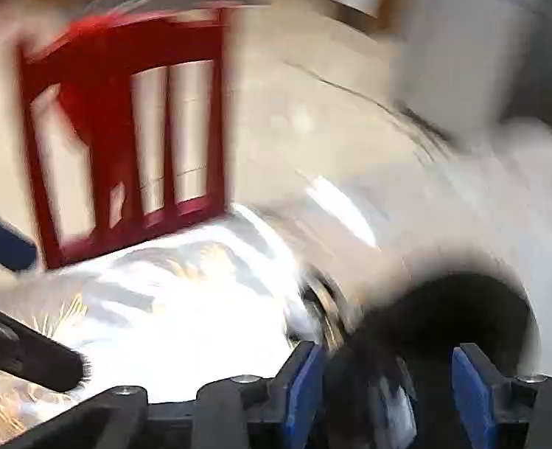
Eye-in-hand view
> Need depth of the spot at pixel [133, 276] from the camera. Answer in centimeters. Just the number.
38.3
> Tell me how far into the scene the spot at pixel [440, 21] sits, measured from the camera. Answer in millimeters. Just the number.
1925
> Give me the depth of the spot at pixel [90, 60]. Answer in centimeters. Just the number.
78.0
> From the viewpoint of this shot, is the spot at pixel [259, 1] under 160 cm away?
Nope
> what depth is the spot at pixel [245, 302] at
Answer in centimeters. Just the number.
37.1
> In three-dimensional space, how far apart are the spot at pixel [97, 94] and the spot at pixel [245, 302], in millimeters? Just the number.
576
